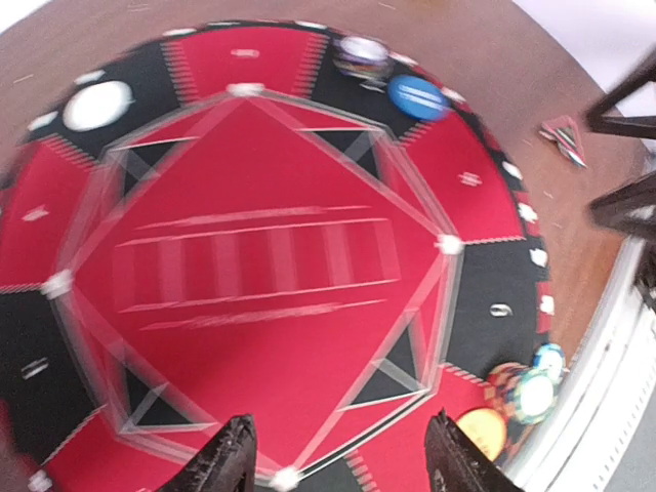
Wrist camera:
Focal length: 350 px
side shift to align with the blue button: 0.07 m to the right
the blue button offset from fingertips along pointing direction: 0.25 m
